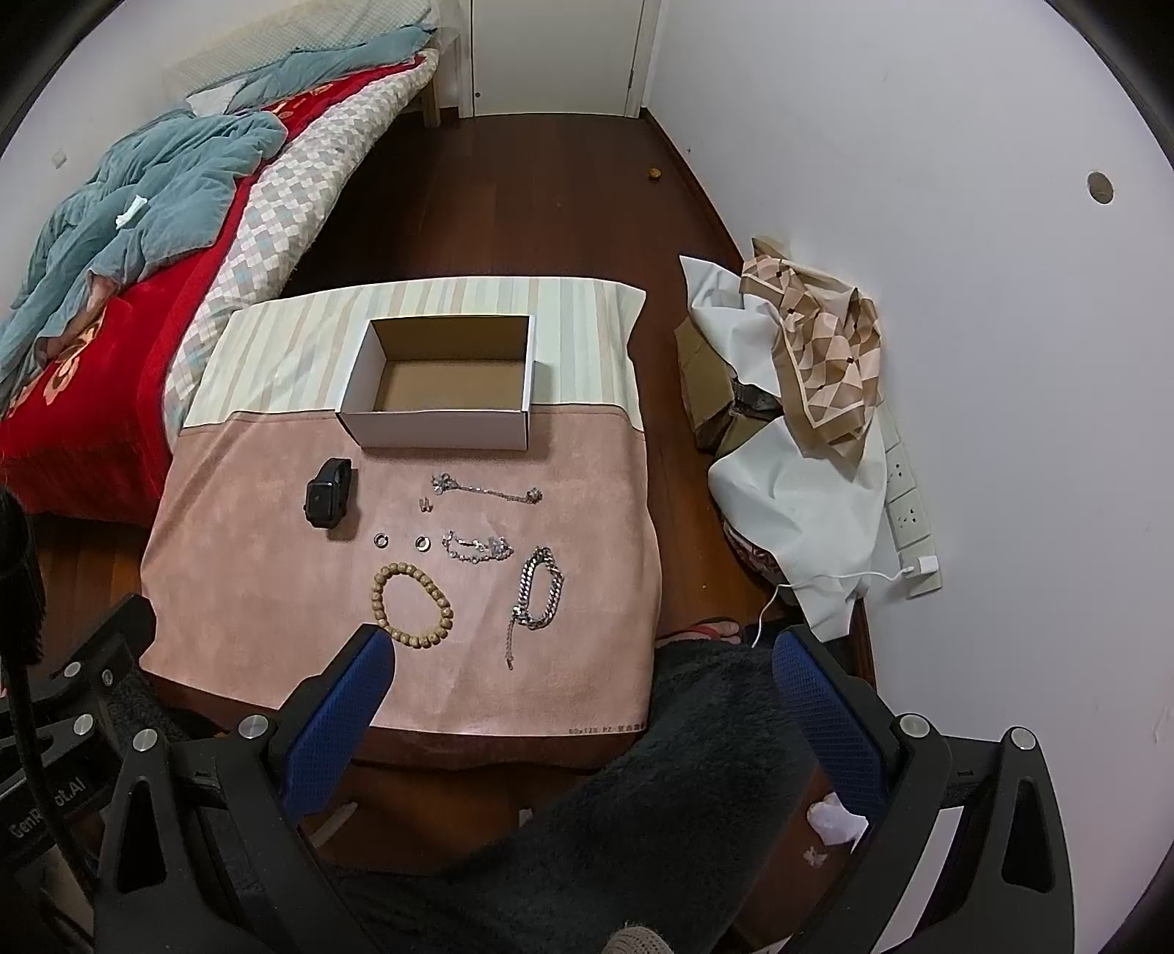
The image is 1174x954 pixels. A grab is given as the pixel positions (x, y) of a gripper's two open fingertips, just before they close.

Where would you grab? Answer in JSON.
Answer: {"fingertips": [[302, 498], [364, 500]]}

